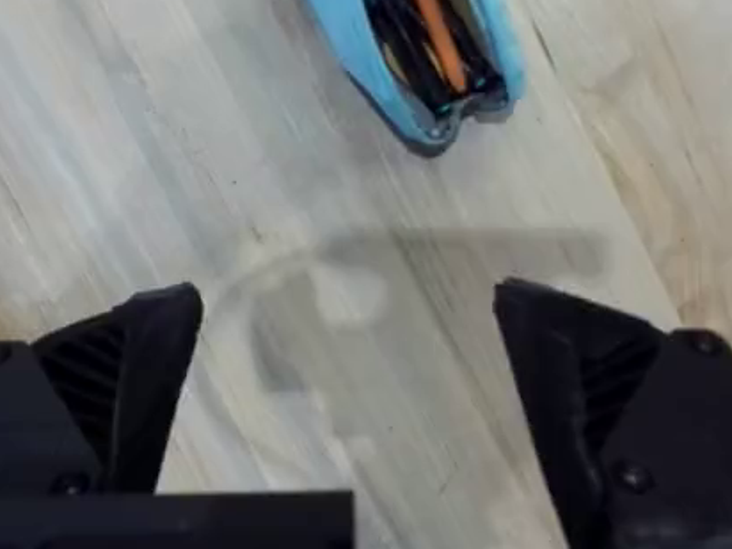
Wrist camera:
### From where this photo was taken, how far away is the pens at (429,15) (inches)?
Somewhere near 13.7 inches.

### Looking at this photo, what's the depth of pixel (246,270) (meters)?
It's 0.411 meters away.

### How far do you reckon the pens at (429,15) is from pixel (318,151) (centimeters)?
They're about 10.5 centimeters apart.

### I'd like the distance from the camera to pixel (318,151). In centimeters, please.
About 40.2 centimeters from the camera.

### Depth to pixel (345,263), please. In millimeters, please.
Roughly 410 millimeters from the viewpoint.

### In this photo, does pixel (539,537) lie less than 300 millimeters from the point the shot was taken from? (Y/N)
N

